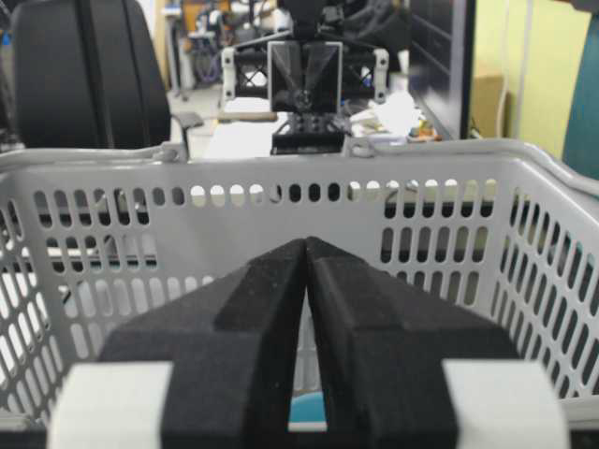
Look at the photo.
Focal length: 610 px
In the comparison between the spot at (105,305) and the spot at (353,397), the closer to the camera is the spot at (353,397).
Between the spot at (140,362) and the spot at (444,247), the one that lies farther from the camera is the spot at (444,247).
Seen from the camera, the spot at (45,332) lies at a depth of 436 millimetres.
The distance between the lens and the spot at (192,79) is 4282 millimetres.
